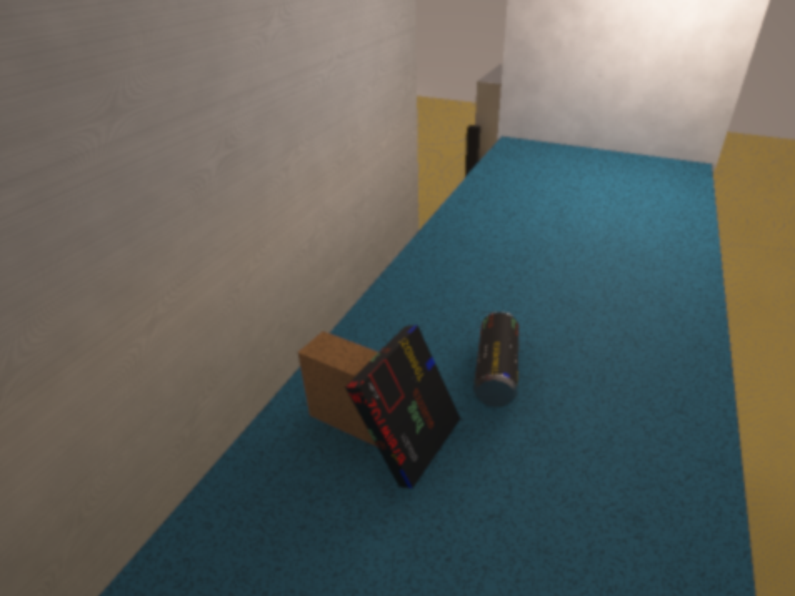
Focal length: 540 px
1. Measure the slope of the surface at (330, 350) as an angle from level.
0 deg.
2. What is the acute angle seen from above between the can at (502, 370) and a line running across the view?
79 deg.
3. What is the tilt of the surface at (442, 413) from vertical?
26 deg.
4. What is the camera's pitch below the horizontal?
35 deg.
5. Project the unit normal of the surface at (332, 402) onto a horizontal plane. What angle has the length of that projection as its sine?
90 deg.
